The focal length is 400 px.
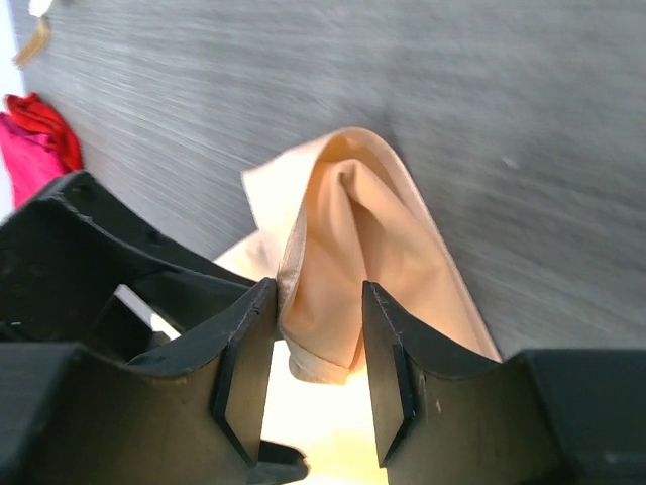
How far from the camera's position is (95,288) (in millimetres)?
165

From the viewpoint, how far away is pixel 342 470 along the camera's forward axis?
21.9cm

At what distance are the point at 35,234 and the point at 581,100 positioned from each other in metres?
0.191

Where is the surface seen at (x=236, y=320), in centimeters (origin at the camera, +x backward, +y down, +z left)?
(-10.0, 2.0, 2.2)

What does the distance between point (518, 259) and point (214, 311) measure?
0.412ft

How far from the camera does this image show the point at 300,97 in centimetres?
18.9

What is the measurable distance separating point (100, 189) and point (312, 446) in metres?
0.182

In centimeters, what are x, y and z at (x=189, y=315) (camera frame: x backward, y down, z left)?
(-18.1, 3.4, 6.2)

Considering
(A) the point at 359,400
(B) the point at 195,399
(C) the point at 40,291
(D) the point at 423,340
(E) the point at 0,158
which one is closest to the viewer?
(B) the point at 195,399

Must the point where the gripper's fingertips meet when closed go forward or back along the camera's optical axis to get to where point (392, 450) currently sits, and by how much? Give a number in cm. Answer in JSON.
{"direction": "back", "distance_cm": 6.4}

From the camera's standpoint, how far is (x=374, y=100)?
0.524 ft

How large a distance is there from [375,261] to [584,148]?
8.0cm

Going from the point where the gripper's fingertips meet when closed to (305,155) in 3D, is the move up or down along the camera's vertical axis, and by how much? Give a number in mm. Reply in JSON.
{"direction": "up", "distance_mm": 52}

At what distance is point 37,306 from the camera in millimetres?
143

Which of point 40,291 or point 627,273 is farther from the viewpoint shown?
point 40,291

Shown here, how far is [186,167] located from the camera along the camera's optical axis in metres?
0.281

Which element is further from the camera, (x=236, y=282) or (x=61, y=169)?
(x=61, y=169)

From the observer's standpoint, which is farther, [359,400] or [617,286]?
[359,400]

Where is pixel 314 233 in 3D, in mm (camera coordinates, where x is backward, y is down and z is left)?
(-150, -3, 4)

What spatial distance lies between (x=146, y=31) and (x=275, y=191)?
20.0 cm

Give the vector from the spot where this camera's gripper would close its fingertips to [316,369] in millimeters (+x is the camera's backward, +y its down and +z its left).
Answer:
(-7, 32, 0)

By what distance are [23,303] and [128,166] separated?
24.5 cm

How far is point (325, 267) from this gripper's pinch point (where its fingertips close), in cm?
0.9

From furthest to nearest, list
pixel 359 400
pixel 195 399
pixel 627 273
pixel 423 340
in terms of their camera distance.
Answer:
pixel 359 400 → pixel 627 273 → pixel 423 340 → pixel 195 399

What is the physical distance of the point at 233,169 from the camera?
0.240 m

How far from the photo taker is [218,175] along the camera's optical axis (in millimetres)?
254

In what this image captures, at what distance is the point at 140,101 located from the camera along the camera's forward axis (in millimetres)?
310
